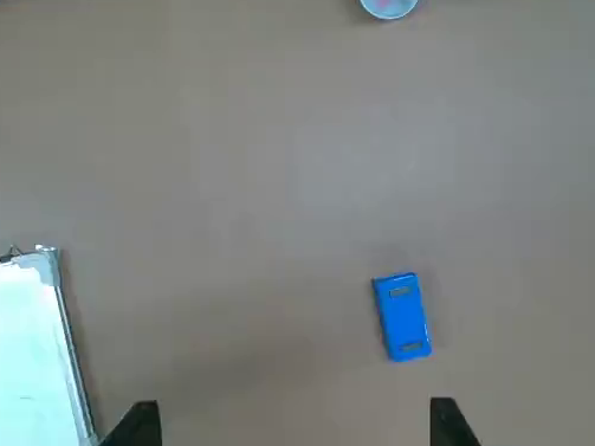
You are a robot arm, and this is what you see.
How wide should I open the fingers to get around the blue eraser?
A. 26 millimetres
B. 116 millimetres
C. 13 millimetres
D. 55 millimetres
D
I'm curious how long the blue eraser is.
A. 110 millimetres
B. 184 millimetres
A
